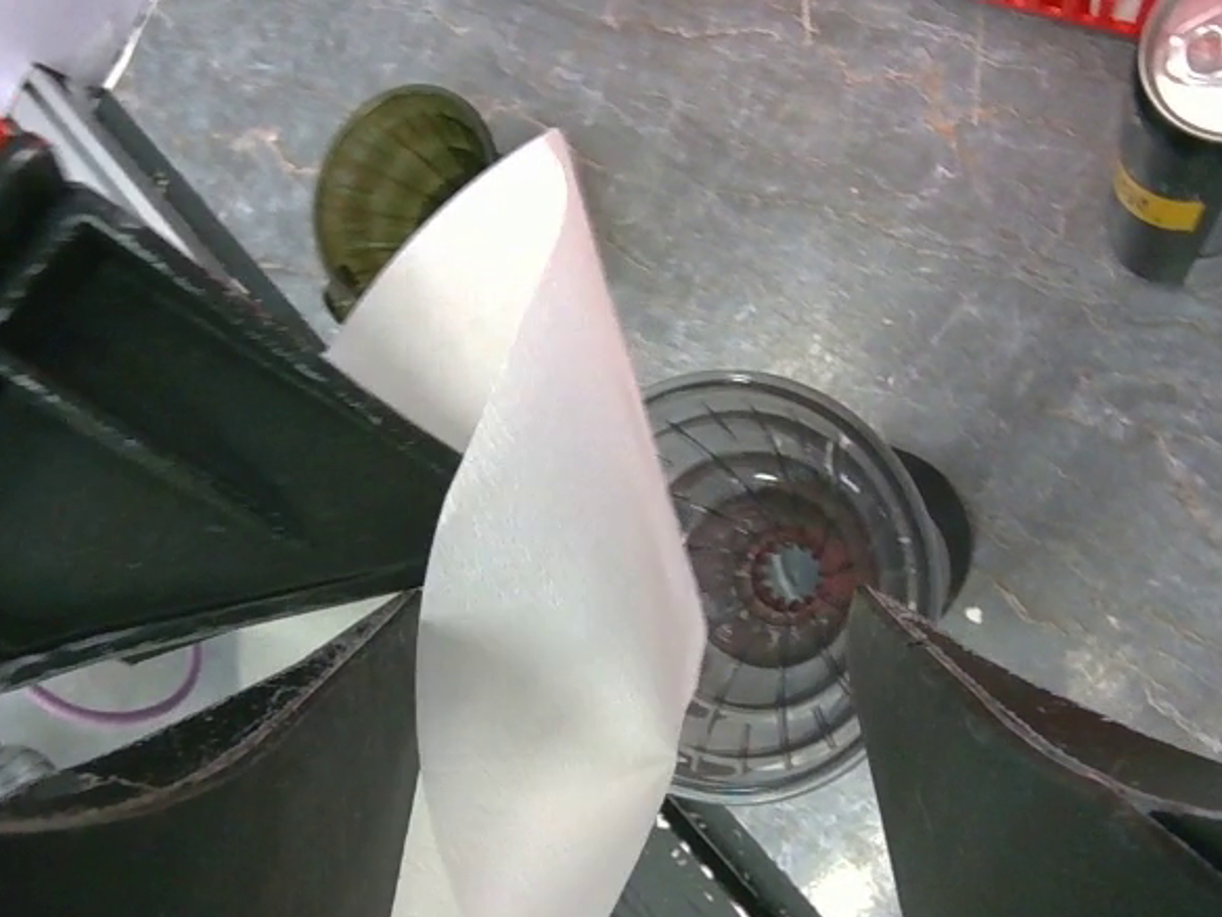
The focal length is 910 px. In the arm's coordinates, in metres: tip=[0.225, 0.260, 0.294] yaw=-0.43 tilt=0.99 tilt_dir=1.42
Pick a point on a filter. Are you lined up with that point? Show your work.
Filter: pixel (808, 524)
Where the gripper would land, going straight down: (640, 610)
Gap right in the image ≈ -0.001 m
Gap up in the image ≈ 0.017 m
Image right, in the arm's axes = (cos(yaw), sin(yaw)) = (cos(-0.43), sin(-0.43)) = (0.909, -0.417)
Image up, in the arm's axes = (-sin(yaw), cos(yaw)) = (0.417, 0.909)
Move = gap right × image right + gap up × image up = -0.001 × (0.909, -0.417) + 0.017 × (0.417, 0.909) = (0.006, 0.016) m
Goal = tip + move = (0.225, 0.260) + (0.006, 0.016) = (0.231, 0.276) m
Distance to move = √(0.006² + 0.016²) = 0.017 m
Lined up (within 0.02 m)? 0.017 < 0.02, so yes
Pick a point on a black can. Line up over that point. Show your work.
Black can: pixel (1220, 147)
Where the gripper would land, going straight down: (640, 610)
Gap right in the image ≈ 0.109 m
Gap up in the image ≈ 0.114 m
Image right, in the arm's axes = (cos(yaw), sin(yaw)) = (cos(-0.43), sin(-0.43)) = (0.909, -0.417)
Image up, in the arm's axes = (-sin(yaw), cos(yaw)) = (0.417, 0.909)
Move = gap right × image right + gap up × image up = 0.109 × (0.909, -0.417) + 0.114 × (0.417, 0.909) = (0.147, 0.058) m
Goal = tip + move = (0.225, 0.260) + (0.147, 0.058) = (0.372, 0.318) m
Distance to move = √(0.147² + 0.058²) = 0.158 m
Lined up already (within 0.02 m)? 0.158 ≥ 0.02, so no
